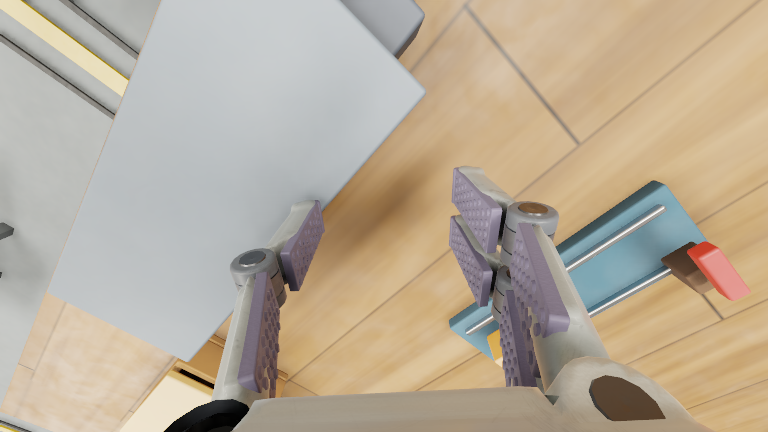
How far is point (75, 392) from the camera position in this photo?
1.208 ft

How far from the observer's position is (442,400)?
40 millimetres

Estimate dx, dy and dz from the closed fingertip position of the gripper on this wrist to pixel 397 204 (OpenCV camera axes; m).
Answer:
(0.009, -0.014, 0.091)

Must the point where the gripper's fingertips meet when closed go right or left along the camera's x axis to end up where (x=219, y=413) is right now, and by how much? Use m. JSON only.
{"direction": "left", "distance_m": 0.030}

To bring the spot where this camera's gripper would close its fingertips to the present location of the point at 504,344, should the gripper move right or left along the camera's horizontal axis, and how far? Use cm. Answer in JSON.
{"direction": "right", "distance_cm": 3.7}

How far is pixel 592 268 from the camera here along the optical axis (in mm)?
226

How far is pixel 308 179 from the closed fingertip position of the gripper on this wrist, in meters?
0.045

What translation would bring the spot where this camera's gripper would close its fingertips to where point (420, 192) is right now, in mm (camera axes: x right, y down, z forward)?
(27, -23, 85)

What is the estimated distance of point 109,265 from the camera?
0.551 ft

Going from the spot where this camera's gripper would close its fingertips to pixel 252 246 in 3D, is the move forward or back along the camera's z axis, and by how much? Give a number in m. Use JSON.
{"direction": "forward", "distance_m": 0.026}

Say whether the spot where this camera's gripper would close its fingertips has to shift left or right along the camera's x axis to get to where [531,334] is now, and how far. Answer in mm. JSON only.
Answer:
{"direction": "right", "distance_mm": 30}

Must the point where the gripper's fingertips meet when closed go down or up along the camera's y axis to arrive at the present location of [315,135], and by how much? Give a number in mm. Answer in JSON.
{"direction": "up", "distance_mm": 42}

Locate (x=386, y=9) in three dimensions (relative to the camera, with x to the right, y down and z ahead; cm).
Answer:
(0.1, -8.4, 11.2)

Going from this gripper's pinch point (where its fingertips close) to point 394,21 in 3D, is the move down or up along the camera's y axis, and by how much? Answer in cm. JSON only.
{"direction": "up", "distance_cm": 8.5}

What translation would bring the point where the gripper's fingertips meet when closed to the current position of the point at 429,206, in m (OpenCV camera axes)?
(0.035, -0.013, 0.090)

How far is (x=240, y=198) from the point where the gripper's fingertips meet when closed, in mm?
78

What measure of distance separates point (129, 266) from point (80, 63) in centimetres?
130.8

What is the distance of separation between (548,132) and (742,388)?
38.3 centimetres

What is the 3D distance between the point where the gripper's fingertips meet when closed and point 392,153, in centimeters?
8.9

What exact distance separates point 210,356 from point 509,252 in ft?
1.052
